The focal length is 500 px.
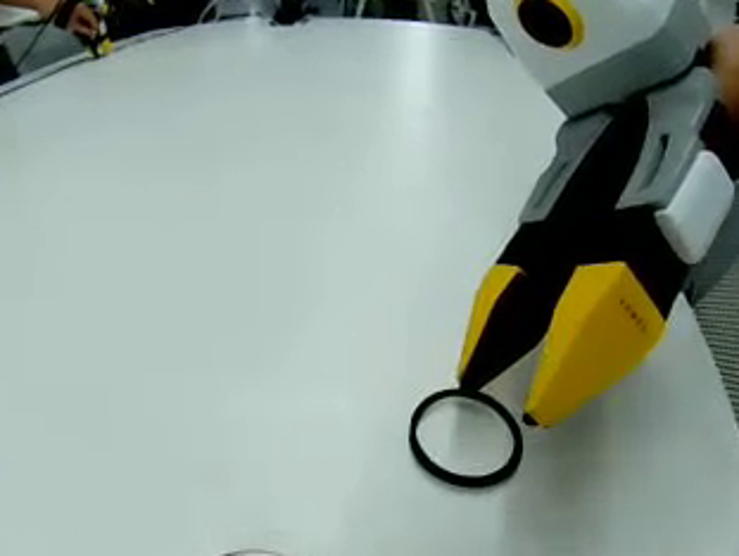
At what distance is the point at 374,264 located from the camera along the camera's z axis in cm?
27.0

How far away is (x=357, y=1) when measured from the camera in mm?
3626

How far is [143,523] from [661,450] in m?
0.206

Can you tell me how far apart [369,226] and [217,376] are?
0.471ft

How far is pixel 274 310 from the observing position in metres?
0.234

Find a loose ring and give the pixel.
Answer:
(466, 440)

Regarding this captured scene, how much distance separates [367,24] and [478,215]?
1.099 m

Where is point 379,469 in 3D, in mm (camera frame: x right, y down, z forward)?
(5, 65, 166)

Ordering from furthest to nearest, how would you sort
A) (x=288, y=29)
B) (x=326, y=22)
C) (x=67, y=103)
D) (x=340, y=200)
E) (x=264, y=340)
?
(x=326, y=22), (x=288, y=29), (x=67, y=103), (x=340, y=200), (x=264, y=340)

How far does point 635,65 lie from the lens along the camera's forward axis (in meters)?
0.152

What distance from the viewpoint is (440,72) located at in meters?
0.714

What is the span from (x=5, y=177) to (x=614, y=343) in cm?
50.2

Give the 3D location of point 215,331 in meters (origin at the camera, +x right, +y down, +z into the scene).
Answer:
(-0.070, 0.024, 0.219)

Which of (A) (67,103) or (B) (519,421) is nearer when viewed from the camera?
(B) (519,421)

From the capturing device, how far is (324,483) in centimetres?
16.0

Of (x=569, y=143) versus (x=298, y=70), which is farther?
(x=298, y=70)

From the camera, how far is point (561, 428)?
0.615 ft

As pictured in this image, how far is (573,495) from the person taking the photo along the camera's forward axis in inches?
6.38
